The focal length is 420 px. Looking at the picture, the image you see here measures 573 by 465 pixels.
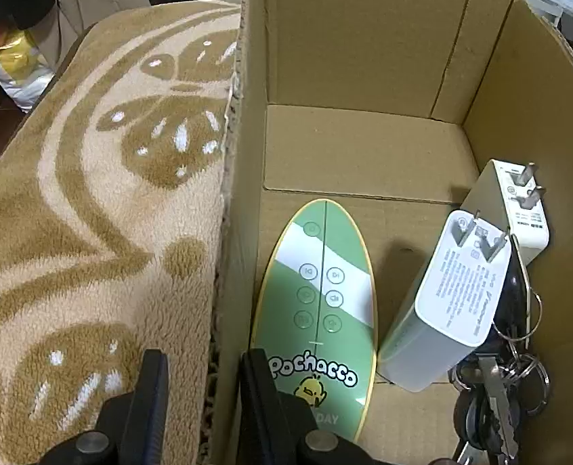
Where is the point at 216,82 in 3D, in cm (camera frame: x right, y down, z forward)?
(-5.1, -11.8, 30.9)

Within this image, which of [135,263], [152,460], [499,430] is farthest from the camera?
[135,263]

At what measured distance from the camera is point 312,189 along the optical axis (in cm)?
22.7

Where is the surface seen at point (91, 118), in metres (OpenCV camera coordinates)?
(-0.149, -0.092, 0.294)

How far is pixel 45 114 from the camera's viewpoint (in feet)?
1.010

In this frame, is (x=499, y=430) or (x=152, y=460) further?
(x=499, y=430)

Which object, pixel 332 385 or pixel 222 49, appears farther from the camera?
pixel 222 49

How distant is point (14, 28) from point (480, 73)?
928 millimetres

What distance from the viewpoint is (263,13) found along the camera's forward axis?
186 mm

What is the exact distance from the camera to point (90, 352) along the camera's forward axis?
7.47 inches

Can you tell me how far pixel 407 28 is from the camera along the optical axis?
0.679 feet

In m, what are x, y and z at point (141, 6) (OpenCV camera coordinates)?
(-0.314, -0.540, 0.839)

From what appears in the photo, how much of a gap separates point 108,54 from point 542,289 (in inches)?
15.51

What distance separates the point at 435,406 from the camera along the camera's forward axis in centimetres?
17.0

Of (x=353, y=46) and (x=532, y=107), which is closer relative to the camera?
(x=532, y=107)

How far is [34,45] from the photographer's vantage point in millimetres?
766

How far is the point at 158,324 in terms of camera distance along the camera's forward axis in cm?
19.8

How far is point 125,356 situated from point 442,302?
148 millimetres

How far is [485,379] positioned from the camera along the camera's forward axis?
0.161 metres

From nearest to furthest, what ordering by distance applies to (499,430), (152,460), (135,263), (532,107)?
(152,460) < (499,430) < (532,107) < (135,263)

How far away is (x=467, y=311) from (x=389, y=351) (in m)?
0.037

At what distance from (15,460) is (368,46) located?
0.293 m

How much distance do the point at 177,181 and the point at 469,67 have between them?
19.6cm
